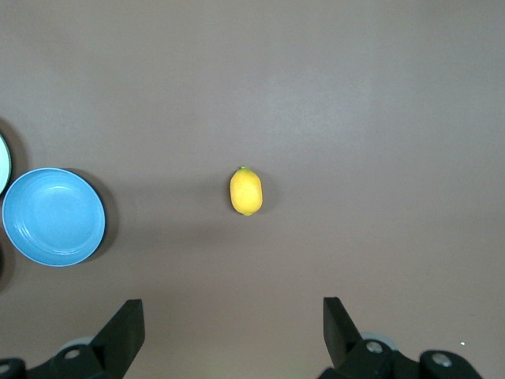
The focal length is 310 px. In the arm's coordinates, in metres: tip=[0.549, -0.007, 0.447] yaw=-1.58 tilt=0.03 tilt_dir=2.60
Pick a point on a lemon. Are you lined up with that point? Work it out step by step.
Lemon: pixel (246, 193)
Where the gripper would land: (249, 193)
Gap right in the image ~ -0.005 m
Gap up in the image ~ 0.001 m
Image right, in the arm's axes = (cos(yaw), sin(yaw)) = (cos(-1.58), sin(-1.58)) = (-0.009, -1.000)
Image up, in the arm's axes = (-sin(yaw), cos(yaw)) = (1.000, -0.009)
Move = gap right * image right + gap up * image up = -0.005 * (-0.009, -1.000) + 0.001 * (1.000, -0.009) = (0.001, 0.005) m
Goal = tip + move = (0.549, -0.007) + (0.001, 0.005) = (0.550, -0.002) m
Distance to move = sqrt(0.001**2 + 0.005**2) = 0.005 m
Lined up (within 0.02 m)? 0.005 < 0.02, so yes
